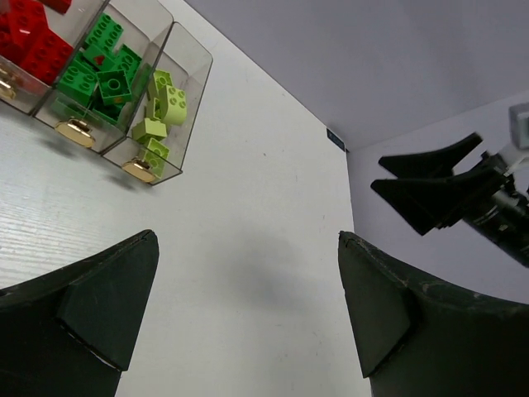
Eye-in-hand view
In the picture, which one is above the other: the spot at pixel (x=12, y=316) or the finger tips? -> The finger tips
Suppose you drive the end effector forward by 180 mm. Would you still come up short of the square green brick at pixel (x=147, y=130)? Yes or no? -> Yes
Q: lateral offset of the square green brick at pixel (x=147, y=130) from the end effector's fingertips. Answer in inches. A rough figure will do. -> 5 in left
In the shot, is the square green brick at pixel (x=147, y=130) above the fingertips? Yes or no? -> Yes
